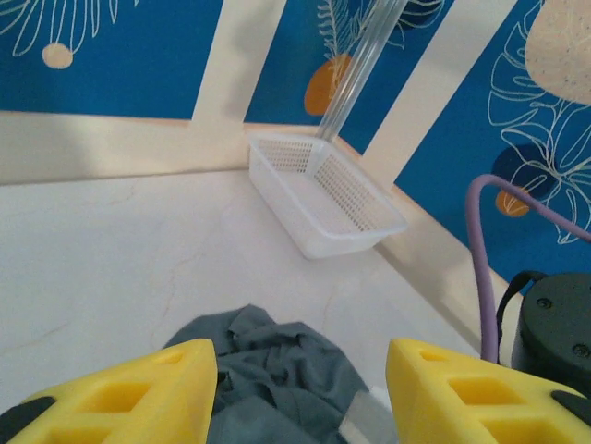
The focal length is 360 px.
closer one? the point at (385, 31) / the point at (542, 323)
A: the point at (385, 31)
B: the point at (542, 323)
B
Which sits further from the lens, the point at (11, 216) or the point at (458, 166)?
A: the point at (458, 166)
B: the point at (11, 216)
A
Please compute the straight-line distance between the point at (542, 323) and the point at (11, 216).
A: 47.7 inches
B: 90.4 inches
C: 25.2 inches
C
does the point at (89, 17) sit closer to the lens than the point at (528, 101) does
A: No
B: Yes
B
How long would a straight line from the point at (458, 166) to the point at (528, 101) be?
A: 3.2 inches
B: 6.6 inches
B
Give the depth of the point at (44, 118) relative to the camera.
A: 12.7 inches
B: 7.7 inches
C: 21.0 inches
D: 4.7 inches
C
what is distance between the point at (385, 31) and the point at (89, 17)
A: 12.7 inches
B: 23.9 inches
B
